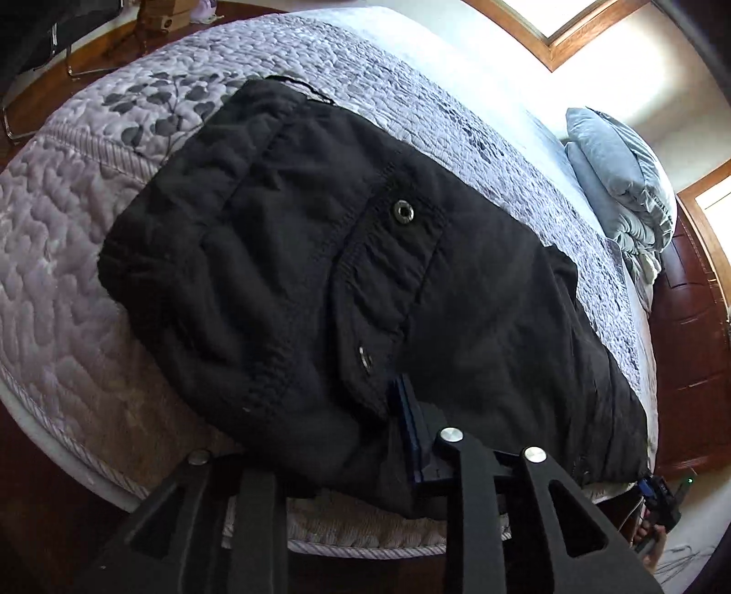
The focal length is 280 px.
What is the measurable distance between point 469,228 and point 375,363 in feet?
0.334

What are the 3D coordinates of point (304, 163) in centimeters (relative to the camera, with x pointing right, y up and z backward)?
(-2.5, 6.1, -10.2)

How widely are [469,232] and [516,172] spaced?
449 mm

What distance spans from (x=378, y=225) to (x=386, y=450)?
3.59 inches

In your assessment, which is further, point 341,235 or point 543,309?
point 543,309

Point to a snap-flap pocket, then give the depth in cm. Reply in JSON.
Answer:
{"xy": [402, 212], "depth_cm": 12.5}

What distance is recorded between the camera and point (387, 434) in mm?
98

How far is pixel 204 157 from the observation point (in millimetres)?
84

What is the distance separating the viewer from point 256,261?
0.086 meters

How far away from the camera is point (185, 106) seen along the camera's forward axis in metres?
0.138

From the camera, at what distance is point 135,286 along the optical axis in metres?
0.066

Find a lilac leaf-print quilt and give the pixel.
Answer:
(68,255)

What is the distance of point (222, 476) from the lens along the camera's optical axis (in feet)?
0.203

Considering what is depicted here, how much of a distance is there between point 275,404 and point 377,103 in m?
0.344

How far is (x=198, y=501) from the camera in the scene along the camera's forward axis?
4.6 cm

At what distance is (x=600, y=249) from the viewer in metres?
0.668

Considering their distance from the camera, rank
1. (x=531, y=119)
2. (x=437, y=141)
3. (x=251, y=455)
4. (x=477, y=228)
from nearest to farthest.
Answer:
(x=251, y=455), (x=477, y=228), (x=437, y=141), (x=531, y=119)

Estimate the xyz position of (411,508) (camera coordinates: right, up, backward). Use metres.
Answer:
(0.020, -0.087, -0.100)

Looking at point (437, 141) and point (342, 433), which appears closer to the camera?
point (342, 433)
